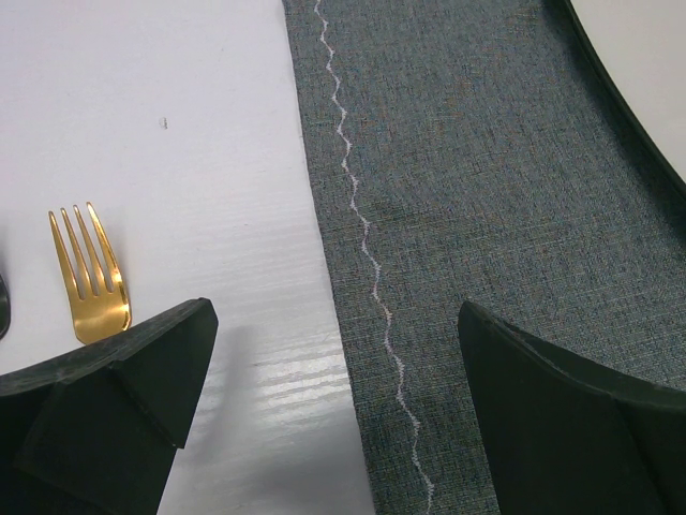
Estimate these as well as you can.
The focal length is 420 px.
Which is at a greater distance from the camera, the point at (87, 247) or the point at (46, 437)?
The point at (87, 247)
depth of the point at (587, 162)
Approx. 21.0 cm
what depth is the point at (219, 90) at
Approx. 22.2 cm
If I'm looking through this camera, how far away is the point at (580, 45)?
Approx. 23.6 cm
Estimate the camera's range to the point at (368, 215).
Approx. 19.6 cm
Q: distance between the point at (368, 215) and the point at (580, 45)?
Approx. 16.5 cm
